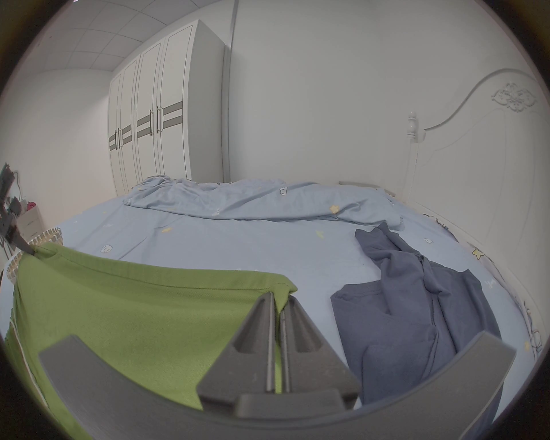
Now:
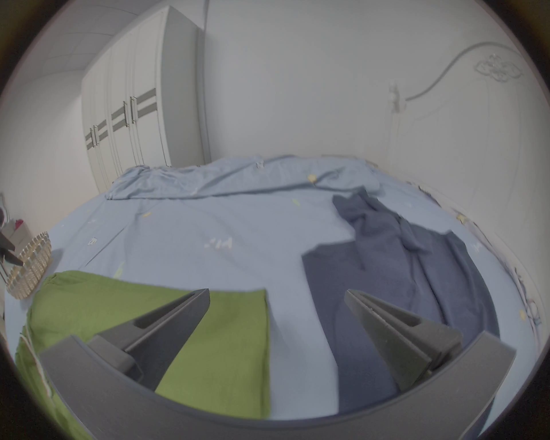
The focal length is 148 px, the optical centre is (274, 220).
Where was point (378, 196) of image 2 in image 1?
[398, 231]
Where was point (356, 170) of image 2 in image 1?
[378, 203]
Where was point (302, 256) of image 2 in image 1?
[331, 298]
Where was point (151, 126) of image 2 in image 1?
[176, 138]
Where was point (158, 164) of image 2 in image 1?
[178, 176]
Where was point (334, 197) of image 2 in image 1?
[357, 231]
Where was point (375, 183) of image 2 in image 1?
[396, 217]
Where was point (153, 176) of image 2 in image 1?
[174, 189]
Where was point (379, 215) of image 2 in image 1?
[404, 256]
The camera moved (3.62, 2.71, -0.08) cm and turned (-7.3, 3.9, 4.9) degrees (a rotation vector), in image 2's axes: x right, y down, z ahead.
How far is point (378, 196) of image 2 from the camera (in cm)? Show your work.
Same point in image 1: (398, 231)
Lens distortion: too large to triangulate
Depth ≈ 41.6 cm
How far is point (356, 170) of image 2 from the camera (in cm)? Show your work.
Same point in image 1: (378, 203)
Lens distortion: too large to triangulate
Depth ≈ 46.8 cm
